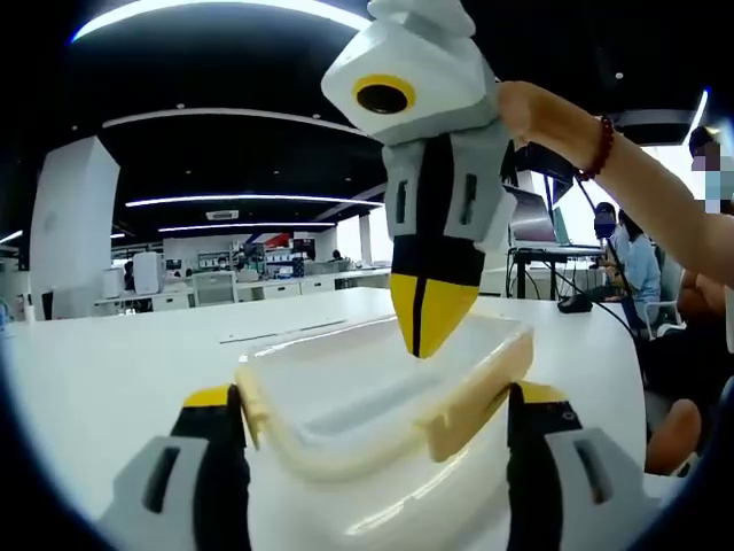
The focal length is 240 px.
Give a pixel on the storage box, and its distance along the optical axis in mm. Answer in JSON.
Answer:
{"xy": [379, 402], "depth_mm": 204}

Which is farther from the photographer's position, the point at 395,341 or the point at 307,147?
the point at 307,147

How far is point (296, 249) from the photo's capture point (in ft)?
17.531

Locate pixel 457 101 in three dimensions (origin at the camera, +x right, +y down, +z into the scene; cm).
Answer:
(3.5, -7.3, 7.8)

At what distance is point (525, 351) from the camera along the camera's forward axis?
0.431 feet

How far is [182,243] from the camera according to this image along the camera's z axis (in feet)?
16.075

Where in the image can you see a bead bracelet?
(603,147)

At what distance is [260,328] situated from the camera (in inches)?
20.43

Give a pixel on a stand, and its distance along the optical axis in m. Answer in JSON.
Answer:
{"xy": [554, 256], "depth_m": 0.601}

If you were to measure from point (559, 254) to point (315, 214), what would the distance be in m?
6.026

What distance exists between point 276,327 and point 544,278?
2009 millimetres

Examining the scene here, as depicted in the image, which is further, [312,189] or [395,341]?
[312,189]

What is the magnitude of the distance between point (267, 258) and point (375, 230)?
256.0cm

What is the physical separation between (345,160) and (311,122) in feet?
4.564

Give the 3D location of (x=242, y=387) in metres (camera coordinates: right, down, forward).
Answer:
(-0.066, 0.057, 0.100)

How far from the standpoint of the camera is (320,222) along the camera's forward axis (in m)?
5.808

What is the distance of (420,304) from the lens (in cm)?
12.8

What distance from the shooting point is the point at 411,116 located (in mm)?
97

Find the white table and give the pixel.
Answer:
(115,367)

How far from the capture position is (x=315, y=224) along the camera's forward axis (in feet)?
19.022

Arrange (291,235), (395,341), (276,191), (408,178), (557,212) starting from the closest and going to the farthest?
(408,178) < (395,341) < (557,212) < (276,191) < (291,235)
